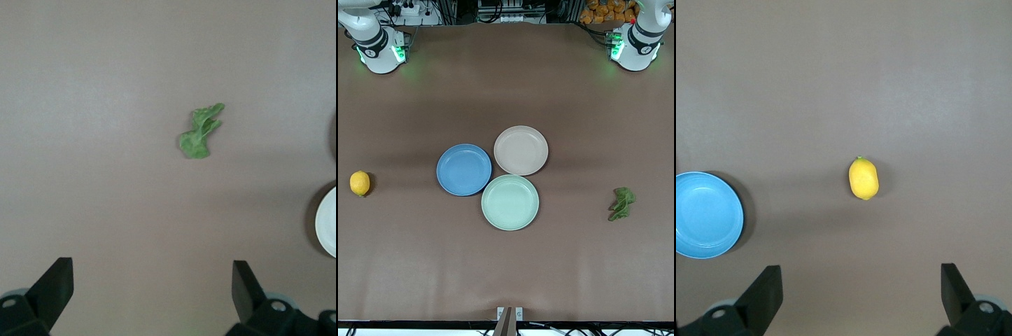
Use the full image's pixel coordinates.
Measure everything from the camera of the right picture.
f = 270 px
Q1. Can you estimate how long the yellow lemon @ (864, 179) is?
A1. That's around 9.3 centimetres.

Q2. Width across the yellow lemon @ (864, 179), please.
A2. Around 6.1 centimetres, I'd say.

Q3. what depth is the yellow lemon @ (864, 179) at
A3. I'd say 55.3 centimetres.

Q4. How far back from the lens is the blue plate @ (697, 213)?
A4. 61.0 centimetres or so.

